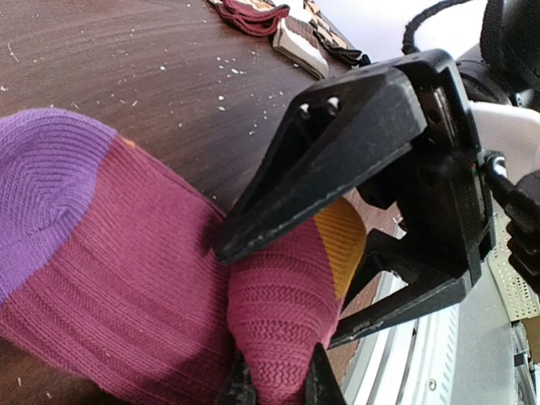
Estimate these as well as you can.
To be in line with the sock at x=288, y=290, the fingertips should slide 0.002 m to the right.
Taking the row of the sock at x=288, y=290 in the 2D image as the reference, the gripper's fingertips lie below it.
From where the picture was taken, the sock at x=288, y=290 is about 0.083 m away.
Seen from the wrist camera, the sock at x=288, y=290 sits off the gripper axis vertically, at 0.030 m up.
